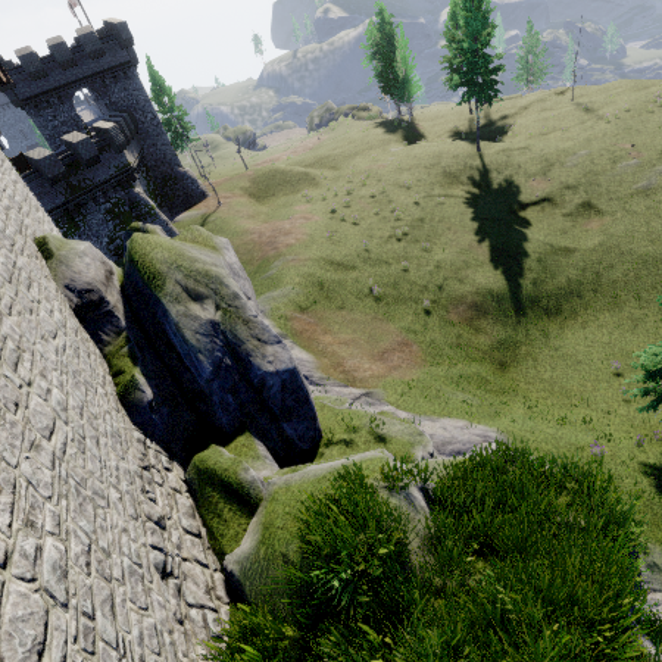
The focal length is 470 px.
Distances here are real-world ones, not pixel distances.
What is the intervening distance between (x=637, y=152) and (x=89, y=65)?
4734cm

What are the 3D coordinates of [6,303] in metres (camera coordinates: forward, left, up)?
(8.31, 5.48, 0.43)

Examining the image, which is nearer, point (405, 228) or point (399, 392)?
point (399, 392)

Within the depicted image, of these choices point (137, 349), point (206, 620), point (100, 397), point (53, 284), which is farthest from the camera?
point (137, 349)

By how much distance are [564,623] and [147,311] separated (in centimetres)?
1189

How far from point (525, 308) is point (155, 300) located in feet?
83.5

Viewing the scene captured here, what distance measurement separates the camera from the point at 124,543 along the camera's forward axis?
23.2ft

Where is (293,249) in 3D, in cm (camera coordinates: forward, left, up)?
(3494, 263, 586)

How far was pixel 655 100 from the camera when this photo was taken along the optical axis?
4618cm

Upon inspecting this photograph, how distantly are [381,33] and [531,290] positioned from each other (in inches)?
1923

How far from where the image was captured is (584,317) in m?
30.1

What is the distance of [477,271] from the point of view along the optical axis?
3358 centimetres

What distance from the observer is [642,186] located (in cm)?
3617

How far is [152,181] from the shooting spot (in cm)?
4791

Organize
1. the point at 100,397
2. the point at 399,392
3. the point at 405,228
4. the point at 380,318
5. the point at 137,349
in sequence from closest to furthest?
the point at 100,397, the point at 137,349, the point at 399,392, the point at 380,318, the point at 405,228

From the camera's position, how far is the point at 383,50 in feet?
202

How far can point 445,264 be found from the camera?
34477 millimetres

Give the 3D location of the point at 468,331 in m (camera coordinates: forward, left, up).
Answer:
(29.90, -8.91, -0.10)

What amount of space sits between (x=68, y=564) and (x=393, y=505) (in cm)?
461

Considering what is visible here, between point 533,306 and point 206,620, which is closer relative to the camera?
point 206,620

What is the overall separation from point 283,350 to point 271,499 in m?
5.24

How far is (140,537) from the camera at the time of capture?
7.80 meters
